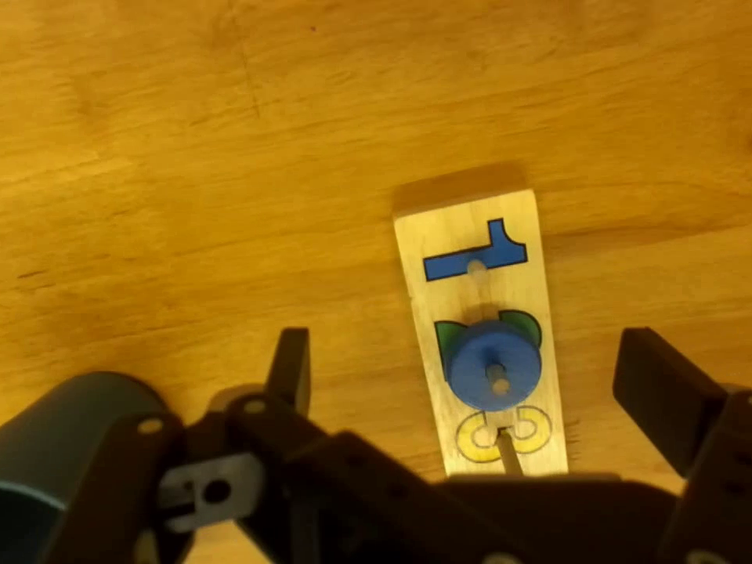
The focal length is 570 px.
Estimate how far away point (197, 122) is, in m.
0.210
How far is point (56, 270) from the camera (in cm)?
23.2
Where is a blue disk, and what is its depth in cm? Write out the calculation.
Pixel: (493, 345)
Edges: (457, 339), (528, 396)
Span in pixels = √((528 - 457)² + (396 - 339)²) = 91 px
True span ≈ 3.7 cm
Distance from the camera = focal length × true span / span in pixels = 570 × 3.7 / 91 = 23.2 cm
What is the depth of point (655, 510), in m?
0.089
